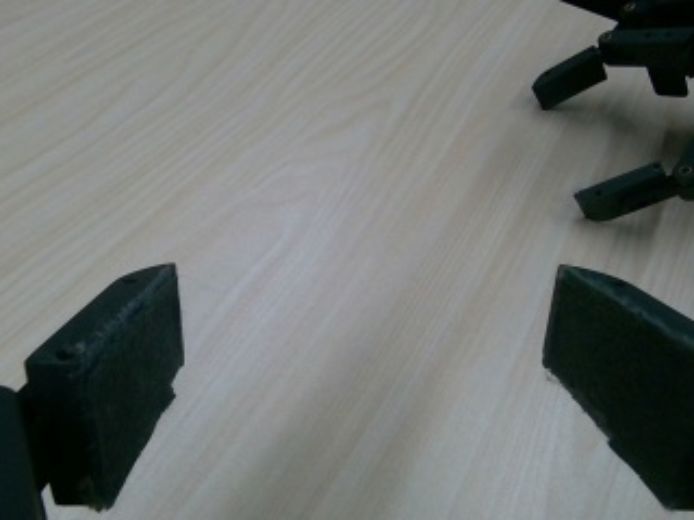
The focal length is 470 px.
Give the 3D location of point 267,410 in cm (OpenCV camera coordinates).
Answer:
(-3.2, 6.0, 18.7)

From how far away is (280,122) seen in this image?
0.283 metres

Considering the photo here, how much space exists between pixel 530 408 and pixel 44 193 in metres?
0.252

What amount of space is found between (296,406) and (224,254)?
0.266 feet

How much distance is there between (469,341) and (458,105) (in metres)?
0.172

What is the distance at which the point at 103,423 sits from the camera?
0.066 metres

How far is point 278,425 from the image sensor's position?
0.184 metres

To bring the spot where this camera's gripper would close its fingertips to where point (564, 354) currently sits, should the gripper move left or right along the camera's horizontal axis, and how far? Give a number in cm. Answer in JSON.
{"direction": "right", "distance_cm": 3.8}

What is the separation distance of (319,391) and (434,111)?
7.91 inches

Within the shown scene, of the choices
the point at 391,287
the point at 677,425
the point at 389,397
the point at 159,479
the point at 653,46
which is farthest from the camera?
the point at 653,46

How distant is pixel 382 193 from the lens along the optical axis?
0.857ft

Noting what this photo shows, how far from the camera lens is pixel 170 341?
0.292ft

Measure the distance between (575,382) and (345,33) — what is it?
1.057 feet

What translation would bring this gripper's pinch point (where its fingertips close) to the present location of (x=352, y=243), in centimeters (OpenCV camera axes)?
(-0.1, -1.6, 12.5)

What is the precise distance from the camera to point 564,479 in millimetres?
187

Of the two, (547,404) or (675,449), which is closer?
(675,449)

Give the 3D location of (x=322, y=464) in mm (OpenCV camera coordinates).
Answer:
(-10, 78, 178)

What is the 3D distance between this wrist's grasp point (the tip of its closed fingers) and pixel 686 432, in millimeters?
65

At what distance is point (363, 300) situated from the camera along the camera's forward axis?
22.1 cm

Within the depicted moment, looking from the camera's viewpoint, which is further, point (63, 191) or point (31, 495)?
point (63, 191)

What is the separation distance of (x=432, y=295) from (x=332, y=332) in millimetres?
53

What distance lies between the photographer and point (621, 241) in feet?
0.861

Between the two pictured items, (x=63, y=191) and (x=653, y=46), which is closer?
(x=63, y=191)

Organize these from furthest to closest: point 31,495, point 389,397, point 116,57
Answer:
point 116,57 → point 389,397 → point 31,495

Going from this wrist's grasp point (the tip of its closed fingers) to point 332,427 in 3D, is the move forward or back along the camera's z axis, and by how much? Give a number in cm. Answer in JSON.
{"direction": "forward", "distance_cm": 7.3}

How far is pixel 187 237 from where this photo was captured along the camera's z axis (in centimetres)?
22.8

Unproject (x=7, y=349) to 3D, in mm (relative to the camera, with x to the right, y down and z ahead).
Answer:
(-140, 37, 185)
